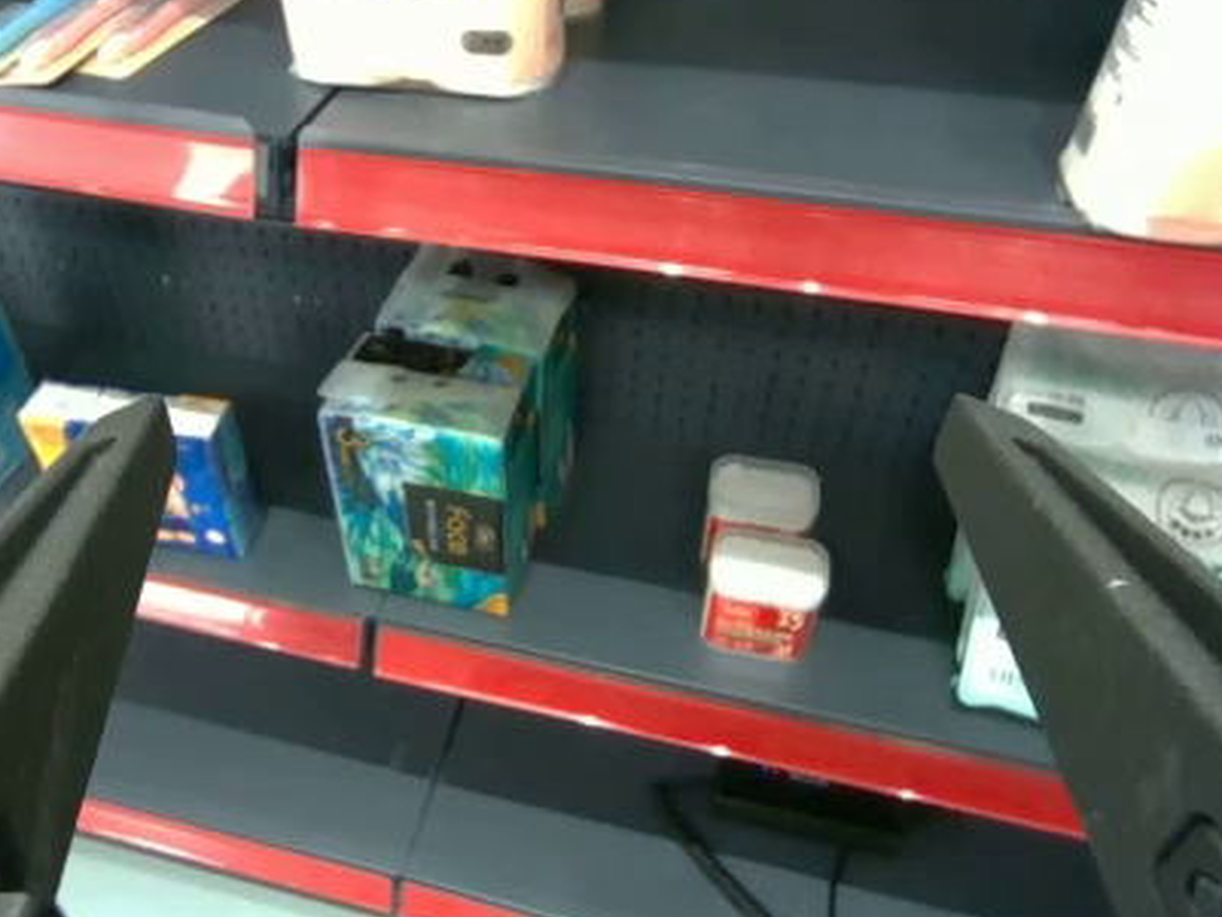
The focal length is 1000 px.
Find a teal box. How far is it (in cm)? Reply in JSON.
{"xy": [431, 440], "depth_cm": 65.8}
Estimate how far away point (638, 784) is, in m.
1.022
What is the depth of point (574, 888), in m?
0.941
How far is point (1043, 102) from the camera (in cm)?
52.8
